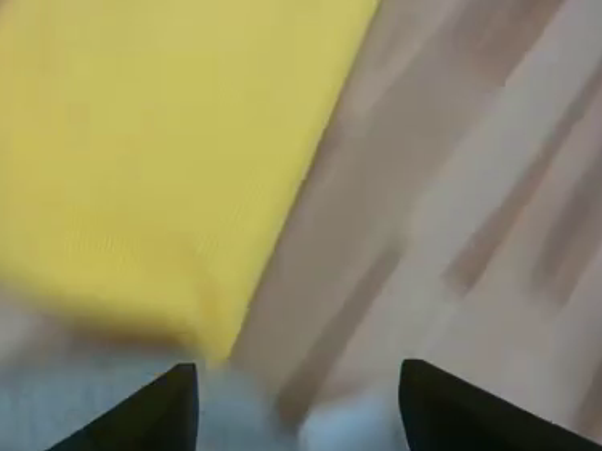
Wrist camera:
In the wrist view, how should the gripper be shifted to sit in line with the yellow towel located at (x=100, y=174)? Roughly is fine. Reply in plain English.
Move 69 millimeters to the left and 30 millimeters up to align with the yellow towel.
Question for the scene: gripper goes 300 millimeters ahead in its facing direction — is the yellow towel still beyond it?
No.
